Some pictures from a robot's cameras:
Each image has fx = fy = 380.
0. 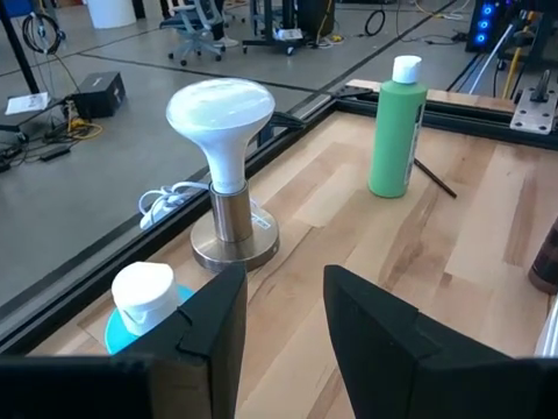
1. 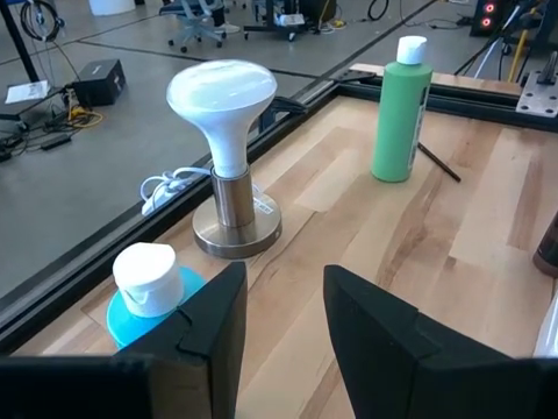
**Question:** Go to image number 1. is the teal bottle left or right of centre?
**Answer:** right

